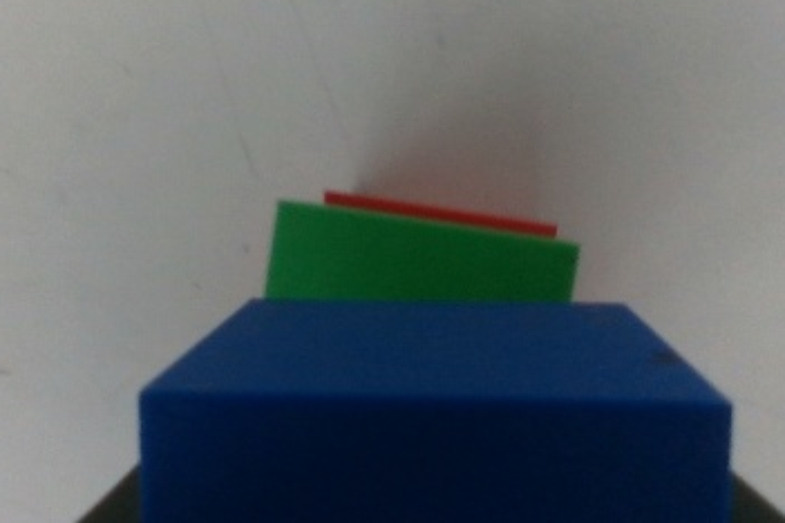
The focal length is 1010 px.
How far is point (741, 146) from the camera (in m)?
0.256
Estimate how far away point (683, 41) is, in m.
0.257
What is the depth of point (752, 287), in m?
0.256
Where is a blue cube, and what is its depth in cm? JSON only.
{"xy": [432, 468], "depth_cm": 9.5}
